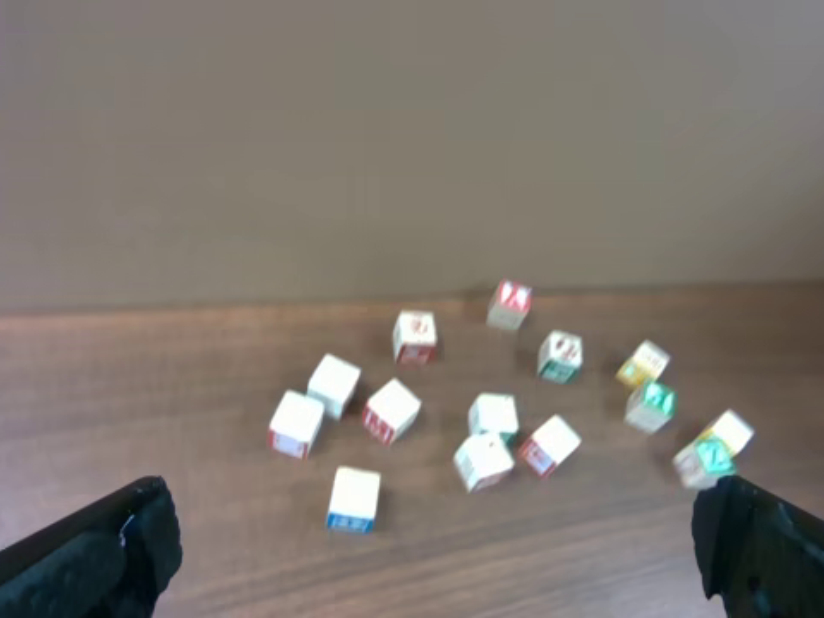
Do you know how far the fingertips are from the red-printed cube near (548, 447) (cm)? I estimate 35.2cm.
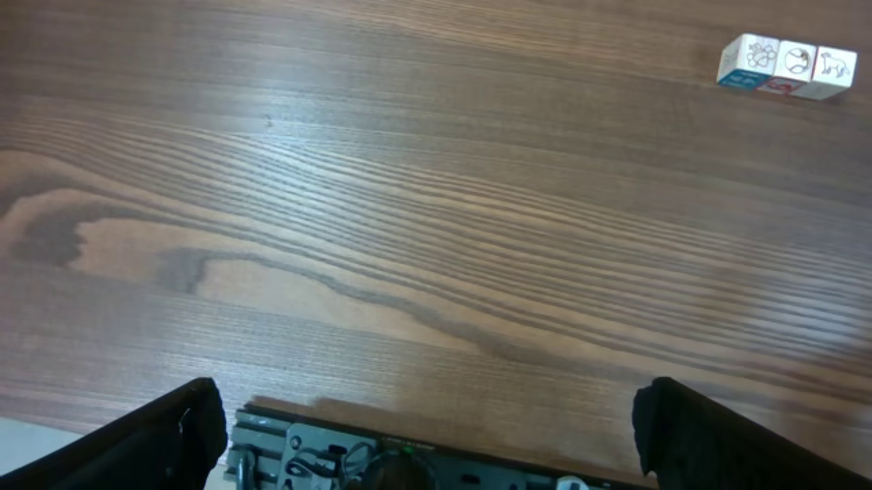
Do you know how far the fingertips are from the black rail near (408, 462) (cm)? I estimate 28.9cm.
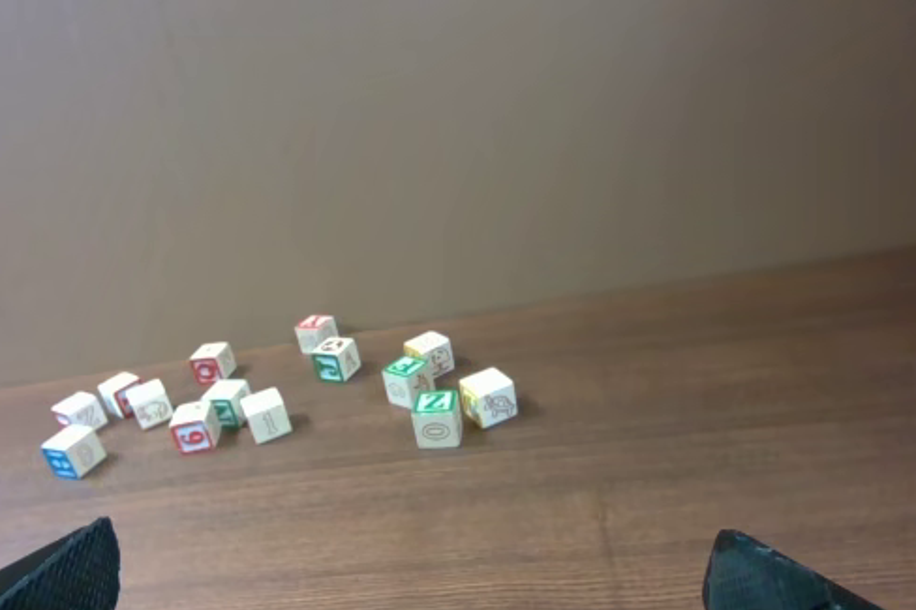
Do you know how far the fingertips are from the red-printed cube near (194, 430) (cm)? I estimate 43.0cm.
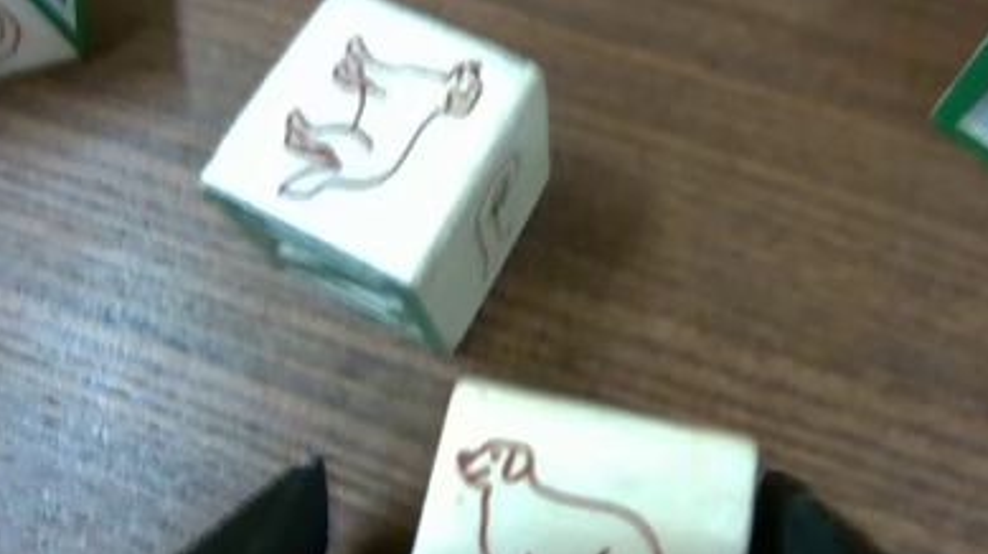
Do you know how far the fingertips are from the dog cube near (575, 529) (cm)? I estimate 1.8cm.
